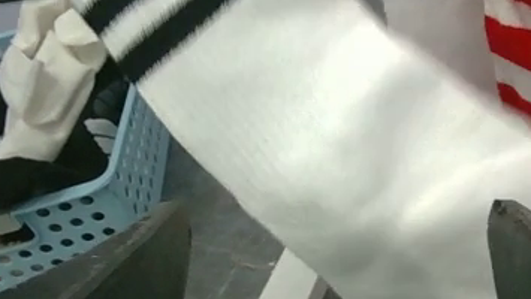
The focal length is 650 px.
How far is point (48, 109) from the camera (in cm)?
45.7
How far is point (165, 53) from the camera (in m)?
0.19
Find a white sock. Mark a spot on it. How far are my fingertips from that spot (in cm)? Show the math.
Where the fingertips would meet: pixel (338, 212), depth ≈ 15.0 cm
White sock: pixel (364, 153), depth ≈ 18.1 cm
Ahead = object depth − fingertip depth = 18.1 − 15.0 = 3.1 cm
Right of the fingertips ≈ 0.7 cm
Down from the fingertips ≈ -1.3 cm
Straight-line distance = √(ahead² + right² + down²) = √(3.1² + 0.7² + (-1.3)²) = 3.4 cm
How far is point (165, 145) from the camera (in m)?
0.54
